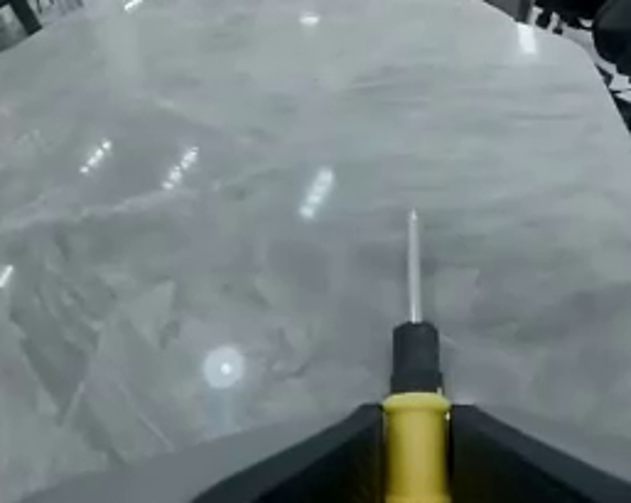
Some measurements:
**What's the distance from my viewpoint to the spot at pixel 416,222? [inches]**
6.1 in

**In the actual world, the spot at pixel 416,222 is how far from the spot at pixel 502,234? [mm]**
39 mm

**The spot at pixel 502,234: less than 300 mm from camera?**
yes

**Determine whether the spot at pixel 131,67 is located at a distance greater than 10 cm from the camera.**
yes

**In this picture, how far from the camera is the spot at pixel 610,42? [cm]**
88.3 cm

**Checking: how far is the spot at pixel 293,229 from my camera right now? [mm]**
163 mm

